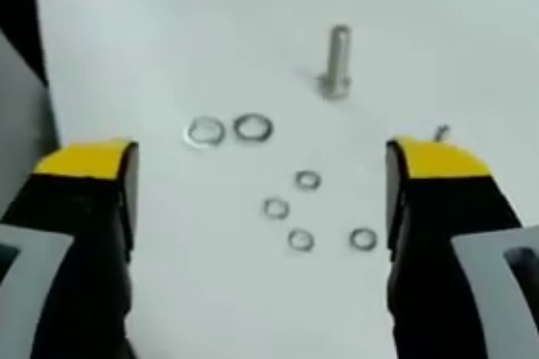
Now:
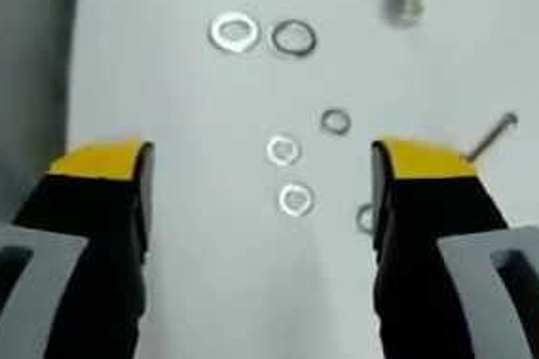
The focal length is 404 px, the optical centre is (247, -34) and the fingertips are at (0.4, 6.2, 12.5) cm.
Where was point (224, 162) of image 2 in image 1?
[224, 230]
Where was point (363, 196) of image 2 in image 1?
[354, 221]
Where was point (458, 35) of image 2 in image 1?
[389, 95]
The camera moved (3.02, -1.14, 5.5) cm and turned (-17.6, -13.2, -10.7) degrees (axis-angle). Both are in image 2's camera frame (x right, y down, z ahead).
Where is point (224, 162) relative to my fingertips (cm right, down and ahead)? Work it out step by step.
In image 1: (224, 230)
Lens distortion: too large to triangulate
Depth by eye ~ 20.1 cm
Right of the camera ~ -1.2 cm
Down from the camera ~ 10.6 cm
Offset = (right, down, depth) - fingertips = (-1.2, 10.6, 20.1) - (0.4, 6.2, 12.5) = (-1.6, 4.4, 7.6) cm
Between the fingers? no
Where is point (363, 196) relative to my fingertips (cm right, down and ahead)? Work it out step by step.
In image 1: (354, 221)
Lens distortion: too large to triangulate
Depth by eye ~ 18.4 cm
Right of the camera ~ 6.2 cm
Down from the camera ~ 12.3 cm
Offset = (right, down, depth) - fingertips = (6.2, 12.3, 18.4) - (0.4, 6.2, 12.5) = (5.8, 6.1, 5.9) cm
Between the fingers? no
